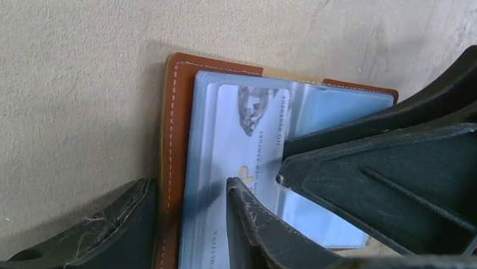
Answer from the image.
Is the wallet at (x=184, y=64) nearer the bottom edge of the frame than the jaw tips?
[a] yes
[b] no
b
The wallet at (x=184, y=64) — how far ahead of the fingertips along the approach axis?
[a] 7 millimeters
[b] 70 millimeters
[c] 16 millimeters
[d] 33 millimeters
d
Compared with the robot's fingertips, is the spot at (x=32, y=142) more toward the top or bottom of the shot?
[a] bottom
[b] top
b
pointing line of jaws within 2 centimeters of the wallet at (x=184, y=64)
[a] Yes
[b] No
b
